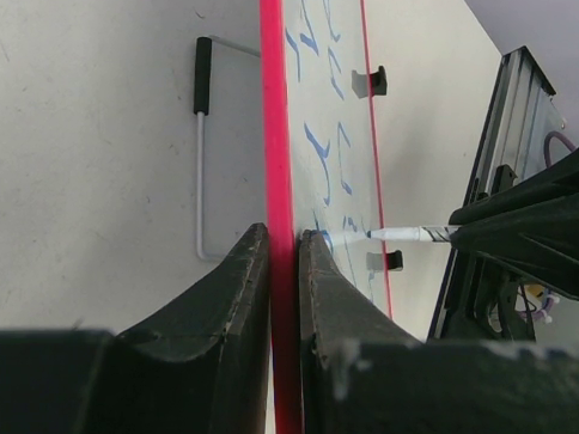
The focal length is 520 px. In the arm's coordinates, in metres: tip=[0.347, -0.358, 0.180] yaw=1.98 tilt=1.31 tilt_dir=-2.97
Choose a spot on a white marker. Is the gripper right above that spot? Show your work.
White marker: at (432, 232)
Spot straight below the gripper: (82, 288)
Offset right in the image ≈ 0.162 m
Offset up in the image ≈ 0.039 m
Image right, in the arm's axes = (cos(yaw), sin(yaw)) = (cos(1.98), sin(1.98)) = (-0.398, 0.917)
Image up, in the arm's axes = (-sin(yaw), cos(yaw)) = (-0.917, -0.398)
Move = offset right · image right + offset up · image up = 0.162 · (-0.398, 0.917) + 0.039 · (-0.917, -0.398) = (-0.100, 0.133) m
Target = tip + move = (0.347, -0.358) + (-0.100, 0.133) = (0.247, -0.225) m
Length of the move = √((-0.100)² + 0.133²) = 0.166 m
Lined up (within 0.02 m)? 0.166 ≥ 0.02, so no
